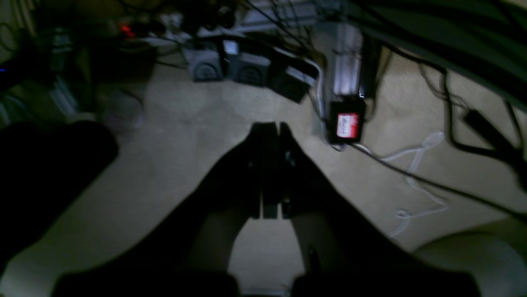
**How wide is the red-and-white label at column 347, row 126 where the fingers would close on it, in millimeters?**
approximately 62 mm

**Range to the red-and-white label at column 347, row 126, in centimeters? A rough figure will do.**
approximately 66 cm

